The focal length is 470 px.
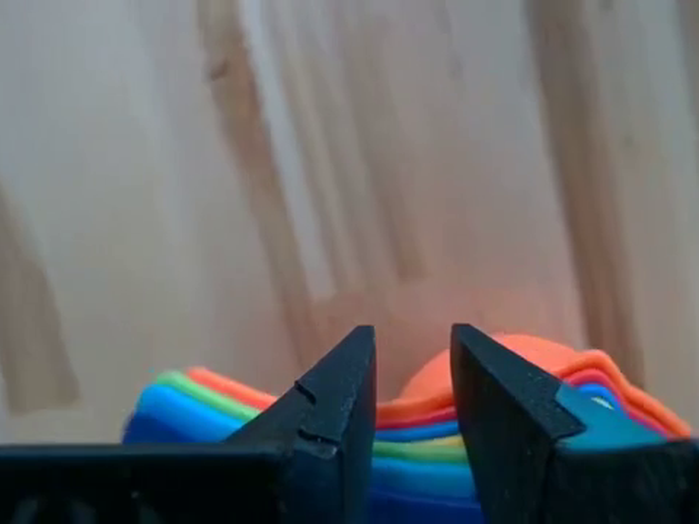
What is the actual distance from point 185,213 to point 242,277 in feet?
0.10

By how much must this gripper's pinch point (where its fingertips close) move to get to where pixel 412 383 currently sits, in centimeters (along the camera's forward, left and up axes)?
(5.2, -0.5, -2.3)

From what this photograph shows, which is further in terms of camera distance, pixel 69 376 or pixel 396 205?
pixel 69 376

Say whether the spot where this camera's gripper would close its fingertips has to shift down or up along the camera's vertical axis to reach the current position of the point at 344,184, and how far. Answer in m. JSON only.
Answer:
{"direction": "up", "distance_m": 0.045}

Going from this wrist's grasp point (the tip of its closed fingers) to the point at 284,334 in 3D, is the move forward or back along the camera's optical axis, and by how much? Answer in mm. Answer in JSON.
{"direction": "forward", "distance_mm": 58}

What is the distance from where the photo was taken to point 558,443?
5.7cm

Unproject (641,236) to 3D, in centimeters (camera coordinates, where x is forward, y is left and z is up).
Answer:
(14.6, -9.4, 0.8)

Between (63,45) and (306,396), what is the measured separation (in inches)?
6.47

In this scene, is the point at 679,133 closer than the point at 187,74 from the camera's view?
Yes

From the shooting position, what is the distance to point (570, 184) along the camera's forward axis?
148mm

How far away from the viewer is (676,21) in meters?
0.14

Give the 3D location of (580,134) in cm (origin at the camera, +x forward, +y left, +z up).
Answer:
(14.6, -7.4, 4.1)

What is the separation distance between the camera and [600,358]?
14.7 centimetres

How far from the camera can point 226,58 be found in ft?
0.52

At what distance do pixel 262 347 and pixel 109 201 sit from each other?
2.95 inches

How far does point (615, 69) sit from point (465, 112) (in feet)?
0.16

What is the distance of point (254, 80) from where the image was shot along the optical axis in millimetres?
159

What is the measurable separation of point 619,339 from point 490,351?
0.295 ft

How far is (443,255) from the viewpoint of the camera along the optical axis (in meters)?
0.16

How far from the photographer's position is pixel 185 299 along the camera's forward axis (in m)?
0.17

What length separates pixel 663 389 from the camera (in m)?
0.15

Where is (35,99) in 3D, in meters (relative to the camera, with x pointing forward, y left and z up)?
(0.170, 0.110, 0.057)

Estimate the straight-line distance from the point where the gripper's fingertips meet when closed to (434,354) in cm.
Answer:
5.5

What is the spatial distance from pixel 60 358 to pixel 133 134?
0.288 feet
